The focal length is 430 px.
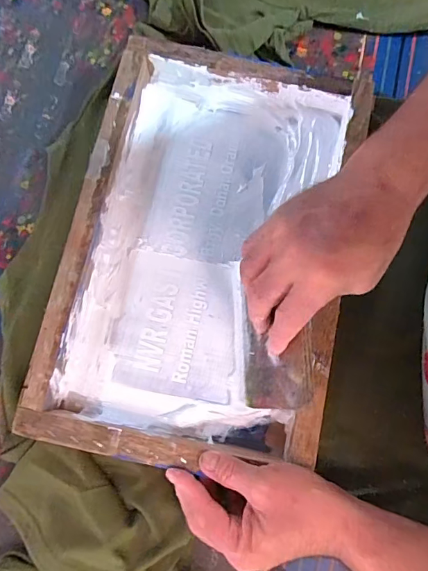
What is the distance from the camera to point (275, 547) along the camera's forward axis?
12.78 inches

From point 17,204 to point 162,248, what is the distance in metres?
0.19

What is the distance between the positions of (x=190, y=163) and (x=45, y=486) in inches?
14.43

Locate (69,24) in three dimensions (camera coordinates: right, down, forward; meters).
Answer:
(-0.186, -0.337, 0.580)

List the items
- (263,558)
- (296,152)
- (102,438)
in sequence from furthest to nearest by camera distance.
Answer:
1. (296,152)
2. (102,438)
3. (263,558)

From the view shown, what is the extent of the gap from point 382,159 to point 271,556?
1.032ft

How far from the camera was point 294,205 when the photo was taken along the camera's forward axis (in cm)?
33.3

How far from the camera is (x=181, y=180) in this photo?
0.49 metres

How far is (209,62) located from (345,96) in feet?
0.50

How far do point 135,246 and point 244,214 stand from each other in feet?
0.41

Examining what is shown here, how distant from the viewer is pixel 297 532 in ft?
1.06

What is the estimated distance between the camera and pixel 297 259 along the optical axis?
30.7cm

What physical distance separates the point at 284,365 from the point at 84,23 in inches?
20.07

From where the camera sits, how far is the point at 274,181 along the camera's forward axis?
1.598 ft

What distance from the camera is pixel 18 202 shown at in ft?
1.70

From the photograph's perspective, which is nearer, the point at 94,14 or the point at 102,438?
the point at 102,438

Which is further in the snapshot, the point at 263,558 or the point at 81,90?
the point at 81,90

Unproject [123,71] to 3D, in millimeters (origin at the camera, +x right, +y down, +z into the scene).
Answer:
(-97, -230, 477)

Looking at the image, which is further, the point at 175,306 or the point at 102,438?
the point at 175,306

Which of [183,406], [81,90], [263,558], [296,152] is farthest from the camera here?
[81,90]

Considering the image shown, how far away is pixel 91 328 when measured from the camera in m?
0.45

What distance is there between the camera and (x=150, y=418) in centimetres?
43.1

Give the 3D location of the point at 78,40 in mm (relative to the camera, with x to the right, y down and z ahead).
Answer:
(-172, -312, 569)
